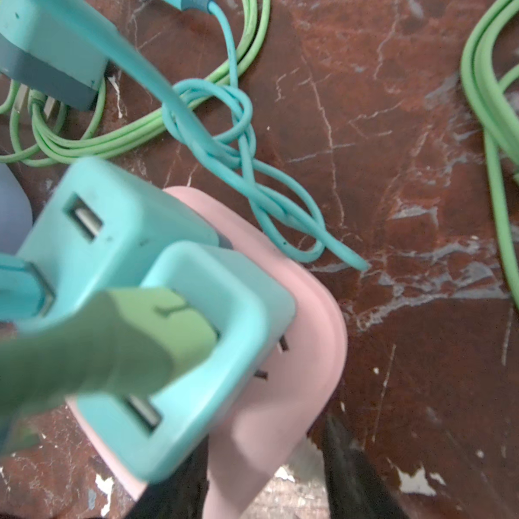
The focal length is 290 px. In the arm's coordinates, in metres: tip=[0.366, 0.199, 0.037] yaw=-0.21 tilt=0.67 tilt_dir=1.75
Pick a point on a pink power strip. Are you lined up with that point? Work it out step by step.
Pink power strip: pixel (265, 424)
Where the gripper would land if it went straight down: (259, 427)
Gap right in the picture: about 0.003 m
Gap up in the picture: about 0.002 m
Picture right, in the arm's axes = (cos(yaw), sin(yaw)) = (cos(-0.21), sin(-0.21)) = (0.978, -0.208)
Picture up, in the arm's axes = (-sin(yaw), cos(yaw)) = (0.208, 0.978)
Move = gap right * picture right + gap up * picture up = 0.003 * (0.978, -0.208) + 0.002 * (0.208, 0.978) = (0.003, 0.001) m
Goal = tip + move = (0.366, 0.199) + (0.003, 0.001) = (0.369, 0.200) m
Distance to move = sqrt(0.003^2 + 0.001^2) = 0.003 m
Lined up (within 0.02 m)? 0.003 < 0.02, so yes
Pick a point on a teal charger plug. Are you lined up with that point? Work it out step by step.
Teal charger plug: pixel (37, 51)
Where the gripper would land if it went straight down: (259, 427)
Gap right in the picture: about -0.104 m
Gap up in the picture: about 0.146 m
Picture right, in the arm's axes = (cos(yaw), sin(yaw)) = (cos(-0.21), sin(-0.21)) = (0.978, -0.208)
Picture up, in the arm's axes = (-sin(yaw), cos(yaw)) = (0.208, 0.978)
Move = gap right * picture right + gap up * picture up = -0.104 * (0.978, -0.208) + 0.146 * (0.208, 0.978) = (-0.071, 0.164) m
Goal = tip + move = (0.366, 0.199) + (-0.071, 0.164) = (0.295, 0.363) m
Distance to move = sqrt((-0.071)^2 + 0.164^2) = 0.179 m
Lined up (within 0.02 m)? 0.179 >= 0.02, so no
